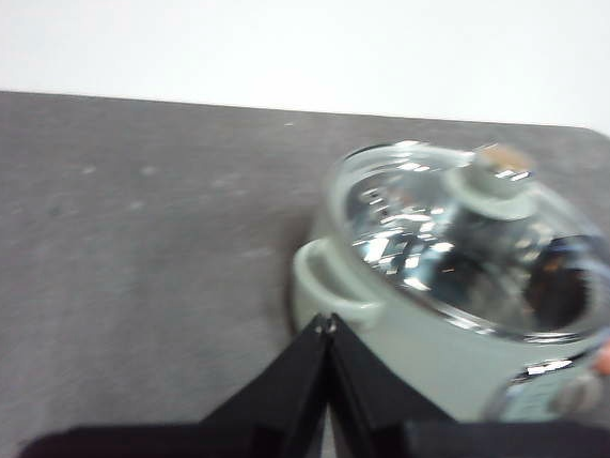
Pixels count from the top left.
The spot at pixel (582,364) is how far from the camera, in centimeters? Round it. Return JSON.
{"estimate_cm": 30}
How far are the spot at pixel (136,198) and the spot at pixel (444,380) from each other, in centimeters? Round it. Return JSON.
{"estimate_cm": 38}
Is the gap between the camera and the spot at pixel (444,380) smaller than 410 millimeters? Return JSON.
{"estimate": true}
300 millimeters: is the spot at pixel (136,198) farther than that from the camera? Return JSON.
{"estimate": true}
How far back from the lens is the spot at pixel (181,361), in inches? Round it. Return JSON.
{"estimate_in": 15}
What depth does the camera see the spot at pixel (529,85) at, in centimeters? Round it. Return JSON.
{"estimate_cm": 92}
